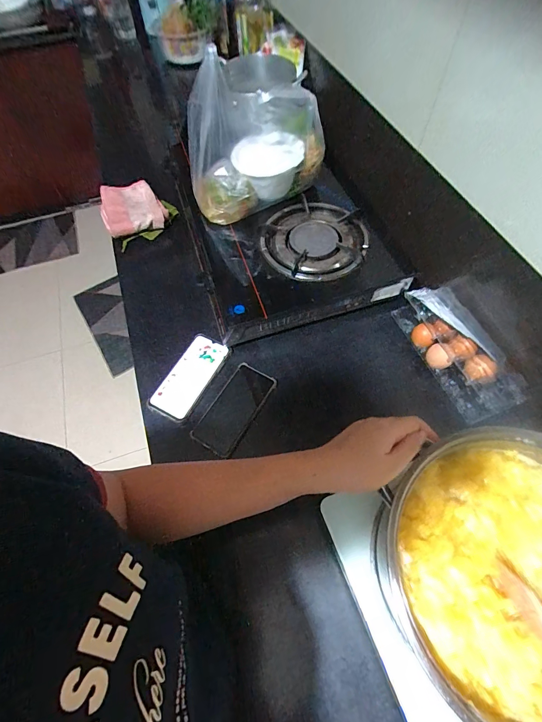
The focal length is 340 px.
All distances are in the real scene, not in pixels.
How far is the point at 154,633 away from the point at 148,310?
62.0 centimetres

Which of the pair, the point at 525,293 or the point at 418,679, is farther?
the point at 525,293

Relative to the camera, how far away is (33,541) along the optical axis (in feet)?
0.618

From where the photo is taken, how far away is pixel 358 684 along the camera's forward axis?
0.410 m

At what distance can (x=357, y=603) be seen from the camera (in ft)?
1.416

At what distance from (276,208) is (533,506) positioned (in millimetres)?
639

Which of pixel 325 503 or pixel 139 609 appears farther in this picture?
pixel 325 503

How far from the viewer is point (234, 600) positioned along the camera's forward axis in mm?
457

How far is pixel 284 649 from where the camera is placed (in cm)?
43.3

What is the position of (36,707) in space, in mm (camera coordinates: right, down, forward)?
(-109, 161, 157)

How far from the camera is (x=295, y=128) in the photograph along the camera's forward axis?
24.78 inches

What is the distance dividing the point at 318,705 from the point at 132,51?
2.078 metres

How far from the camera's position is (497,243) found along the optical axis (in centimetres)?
61.4

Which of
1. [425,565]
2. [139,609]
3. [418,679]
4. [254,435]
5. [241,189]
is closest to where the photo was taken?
[139,609]

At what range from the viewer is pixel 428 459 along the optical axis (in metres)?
0.344

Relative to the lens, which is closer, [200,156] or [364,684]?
[364,684]

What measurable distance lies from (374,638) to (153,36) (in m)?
1.929

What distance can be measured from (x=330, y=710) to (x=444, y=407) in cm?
45.1

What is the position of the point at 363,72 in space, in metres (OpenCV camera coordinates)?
(0.278, -0.865, 1.010)

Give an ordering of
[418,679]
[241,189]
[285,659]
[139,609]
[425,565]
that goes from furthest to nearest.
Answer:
[241,189] > [285,659] > [418,679] > [425,565] > [139,609]

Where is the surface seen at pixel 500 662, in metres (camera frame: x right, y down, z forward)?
(0.199, 0.261, 0.292)

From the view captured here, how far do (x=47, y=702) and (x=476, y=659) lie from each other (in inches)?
12.99

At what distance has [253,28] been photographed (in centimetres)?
91.4
